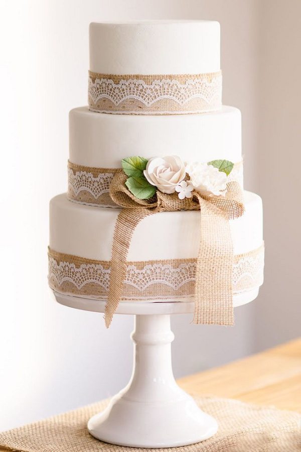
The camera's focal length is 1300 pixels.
Q1. What's the overall length of the sugar flower arrangement at (175, 176)? In metres, please.
A1. About 0.12 m.

Q2. What's the overall length of the bottom tier of cake at (146, 251)? In metres, please.
A2. About 0.25 m.

Q3. What's the overall length of the three-tier wedding cake at (156, 179)? In metres, please.
A3. About 0.33 m.

Q4. What's the overall length of the cake stand top plate at (144, 306)? In metres, please.
A4. About 0.24 m.

Q5. Could you tell me whether the three-tier wedding cake at (156, 179) would fit into a gap 0.47 m wide?
A5. Yes.

